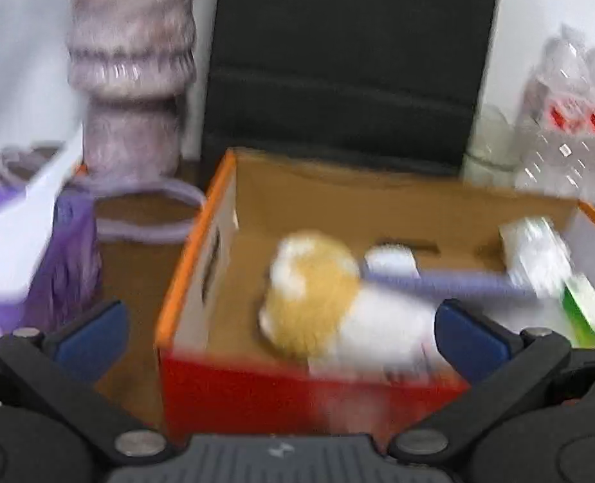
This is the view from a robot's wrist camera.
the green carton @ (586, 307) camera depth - 26.5 centimetres
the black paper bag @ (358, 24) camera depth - 39.2 centimetres
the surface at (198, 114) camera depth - 51.2 centimetres
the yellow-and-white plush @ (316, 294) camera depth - 25.8 centimetres
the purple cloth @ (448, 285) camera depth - 25.6 centimetres
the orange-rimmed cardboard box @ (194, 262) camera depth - 25.4 centimetres
